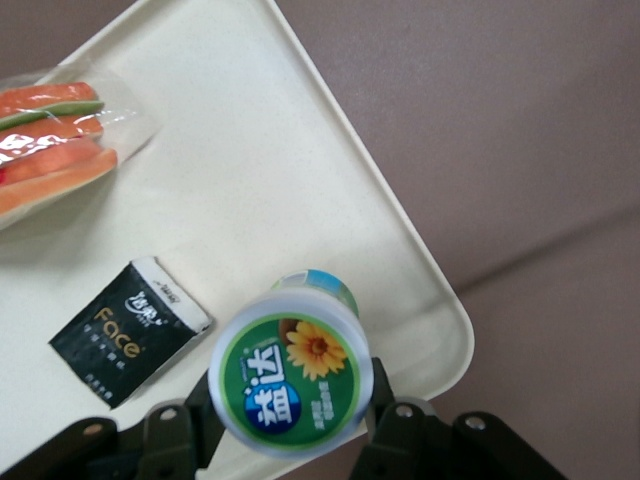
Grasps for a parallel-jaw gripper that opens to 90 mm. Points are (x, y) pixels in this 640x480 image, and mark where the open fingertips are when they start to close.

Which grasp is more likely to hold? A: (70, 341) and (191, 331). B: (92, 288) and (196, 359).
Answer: B

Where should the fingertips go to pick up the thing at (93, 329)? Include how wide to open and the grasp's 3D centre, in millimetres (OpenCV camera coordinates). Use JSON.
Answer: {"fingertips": [[97, 280], [183, 373]], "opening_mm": 76, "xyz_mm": [-111, 52, 231]}

